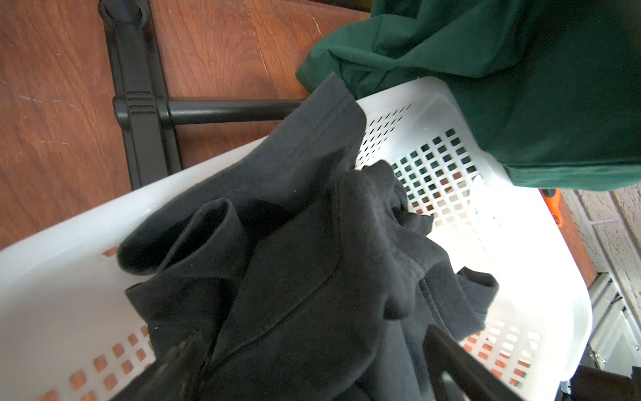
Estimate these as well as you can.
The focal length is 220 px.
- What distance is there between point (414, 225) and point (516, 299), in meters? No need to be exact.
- About 0.15 m, straight-line.
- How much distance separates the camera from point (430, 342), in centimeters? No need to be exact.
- It's about 9 cm away.
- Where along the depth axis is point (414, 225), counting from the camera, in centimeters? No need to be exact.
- 20 cm.
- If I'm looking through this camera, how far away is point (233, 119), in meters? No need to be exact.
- Estimated at 0.21 m.
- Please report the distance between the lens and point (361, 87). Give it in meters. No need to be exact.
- The depth is 0.26 m.
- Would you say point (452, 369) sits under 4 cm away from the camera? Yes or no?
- no
